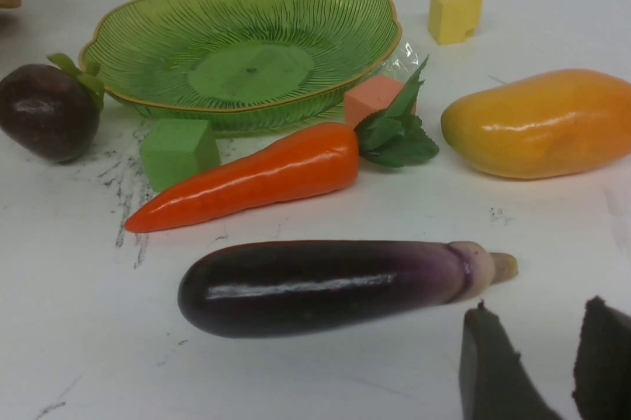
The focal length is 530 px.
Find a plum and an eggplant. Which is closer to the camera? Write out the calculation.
Plum: pixel (47, 97), depth ~ 32.4 cm
Eggplant: pixel (283, 287), depth ~ 23.5 cm
Depths: 23.5 < 32.4
Answer: eggplant
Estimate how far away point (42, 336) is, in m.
0.27
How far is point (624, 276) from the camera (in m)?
0.28
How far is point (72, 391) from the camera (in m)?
0.24
